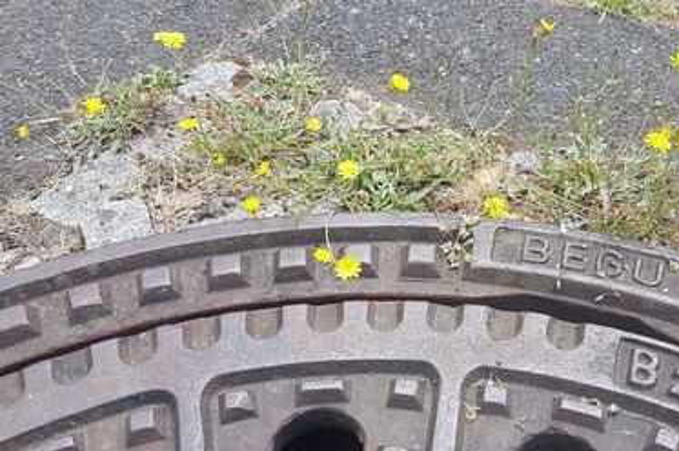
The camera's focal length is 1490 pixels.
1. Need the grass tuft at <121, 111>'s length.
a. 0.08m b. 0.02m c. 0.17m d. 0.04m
a.
